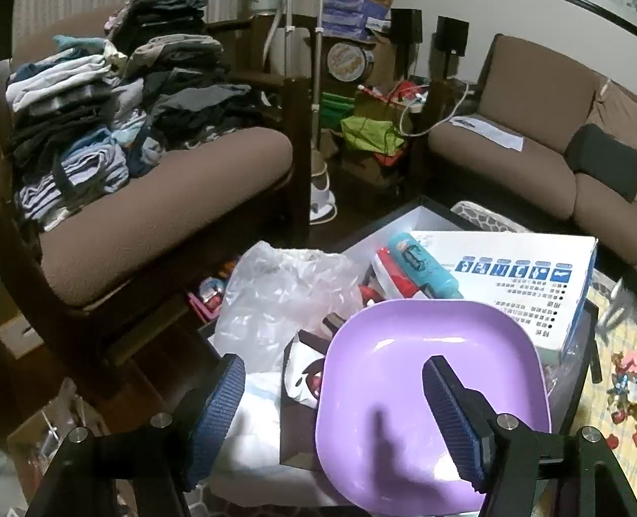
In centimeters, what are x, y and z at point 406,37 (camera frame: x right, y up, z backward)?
(46.6, 123.4, -136.8)

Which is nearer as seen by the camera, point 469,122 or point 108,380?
point 108,380

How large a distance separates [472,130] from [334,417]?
3.956ft

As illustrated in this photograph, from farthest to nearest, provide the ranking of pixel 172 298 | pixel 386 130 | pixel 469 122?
pixel 386 130 → pixel 469 122 → pixel 172 298

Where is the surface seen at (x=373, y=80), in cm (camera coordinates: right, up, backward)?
(29.1, 98.8, -151.4)

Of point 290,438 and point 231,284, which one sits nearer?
point 290,438

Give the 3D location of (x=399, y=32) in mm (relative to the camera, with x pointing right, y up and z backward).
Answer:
(430, 1265, -1363)

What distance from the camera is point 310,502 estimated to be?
0.13 meters

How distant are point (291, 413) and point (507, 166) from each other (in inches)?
43.00

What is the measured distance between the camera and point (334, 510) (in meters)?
0.22

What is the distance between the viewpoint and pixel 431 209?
39.9 centimetres

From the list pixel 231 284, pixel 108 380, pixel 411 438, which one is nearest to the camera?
pixel 411 438

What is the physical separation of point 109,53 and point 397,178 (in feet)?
4.09

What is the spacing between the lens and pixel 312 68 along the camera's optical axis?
1.10 m

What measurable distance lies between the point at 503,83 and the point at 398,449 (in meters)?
1.71

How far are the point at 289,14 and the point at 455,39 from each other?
107.3cm

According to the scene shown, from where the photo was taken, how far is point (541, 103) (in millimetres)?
1088

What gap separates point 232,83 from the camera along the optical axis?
2.564 feet

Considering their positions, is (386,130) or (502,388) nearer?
(502,388)

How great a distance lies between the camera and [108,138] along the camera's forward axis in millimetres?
532

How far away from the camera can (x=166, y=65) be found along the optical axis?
0.63 meters

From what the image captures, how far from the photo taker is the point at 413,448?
0.13m
